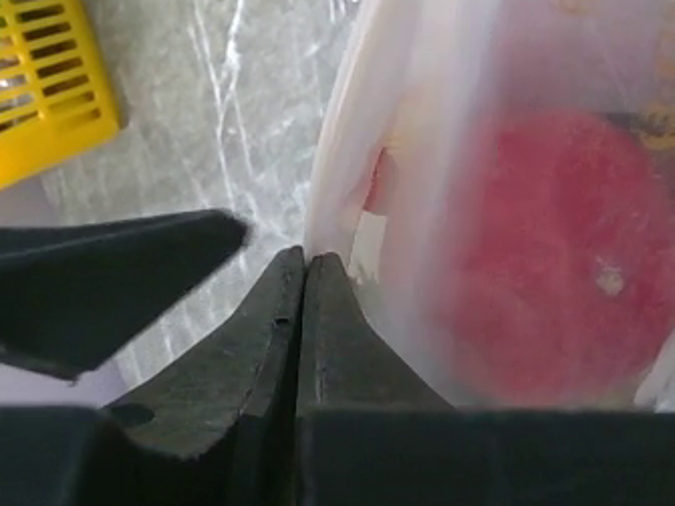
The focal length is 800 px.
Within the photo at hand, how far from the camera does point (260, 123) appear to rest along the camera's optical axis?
0.51m

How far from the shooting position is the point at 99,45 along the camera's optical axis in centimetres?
62.0

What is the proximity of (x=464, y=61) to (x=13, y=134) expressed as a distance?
493 millimetres

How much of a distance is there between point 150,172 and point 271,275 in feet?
1.74

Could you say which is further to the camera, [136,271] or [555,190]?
[136,271]

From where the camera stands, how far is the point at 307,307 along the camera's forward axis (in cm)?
11.6

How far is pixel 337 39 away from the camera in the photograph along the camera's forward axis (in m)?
0.43

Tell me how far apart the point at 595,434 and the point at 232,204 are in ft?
1.78

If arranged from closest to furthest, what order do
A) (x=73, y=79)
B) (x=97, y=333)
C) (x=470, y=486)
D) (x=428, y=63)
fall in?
1. (x=470, y=486)
2. (x=428, y=63)
3. (x=97, y=333)
4. (x=73, y=79)

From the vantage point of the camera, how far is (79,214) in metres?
0.77

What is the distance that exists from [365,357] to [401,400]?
0.01 metres

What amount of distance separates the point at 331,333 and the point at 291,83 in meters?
0.39

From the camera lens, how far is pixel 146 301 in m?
0.21

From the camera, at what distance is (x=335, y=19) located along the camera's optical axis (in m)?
0.43

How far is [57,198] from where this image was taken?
2.608 ft

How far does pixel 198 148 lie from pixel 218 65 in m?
0.08

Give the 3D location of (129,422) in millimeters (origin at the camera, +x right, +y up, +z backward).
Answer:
(-19, -16, -75)

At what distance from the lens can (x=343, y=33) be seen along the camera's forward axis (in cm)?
42.5

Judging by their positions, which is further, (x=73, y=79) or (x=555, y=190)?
(x=73, y=79)

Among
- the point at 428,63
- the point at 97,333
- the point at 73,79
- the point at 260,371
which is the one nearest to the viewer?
the point at 260,371

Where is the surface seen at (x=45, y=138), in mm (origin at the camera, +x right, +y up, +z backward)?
(-219, 86, -586)

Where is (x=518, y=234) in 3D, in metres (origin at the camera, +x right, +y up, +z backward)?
(0.039, 0.004, -0.169)
